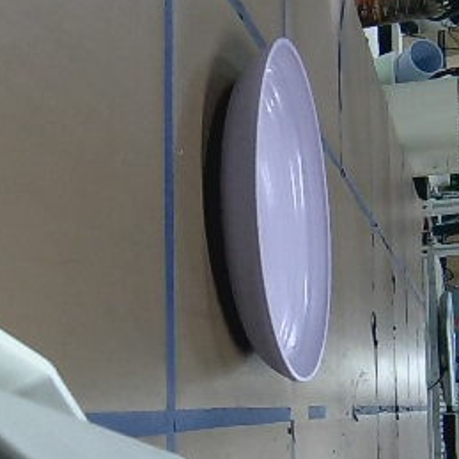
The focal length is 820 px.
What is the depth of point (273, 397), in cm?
52.5
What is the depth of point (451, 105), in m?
1.543
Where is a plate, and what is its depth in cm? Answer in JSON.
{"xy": [273, 181], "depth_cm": 51.7}
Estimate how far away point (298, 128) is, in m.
0.545
